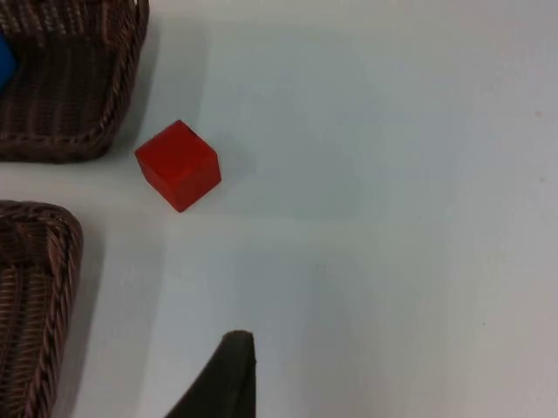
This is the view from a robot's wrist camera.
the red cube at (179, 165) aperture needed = 6 cm
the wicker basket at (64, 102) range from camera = 51 cm
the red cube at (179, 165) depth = 44 cm
